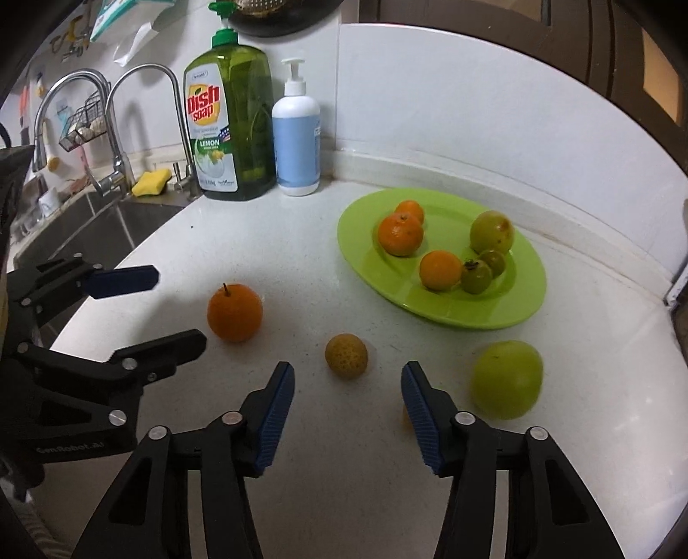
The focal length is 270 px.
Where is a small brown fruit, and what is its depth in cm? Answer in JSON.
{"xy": [345, 356], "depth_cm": 15.1}
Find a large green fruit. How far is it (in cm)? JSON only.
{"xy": [506, 379], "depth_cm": 12.2}
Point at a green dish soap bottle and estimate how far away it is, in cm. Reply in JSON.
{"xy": [234, 124], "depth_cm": 24.4}
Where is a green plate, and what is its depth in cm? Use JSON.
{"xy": [528, 301], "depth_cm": 19.4}
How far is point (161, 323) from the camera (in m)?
0.18
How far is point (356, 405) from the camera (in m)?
0.15
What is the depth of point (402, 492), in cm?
11.4
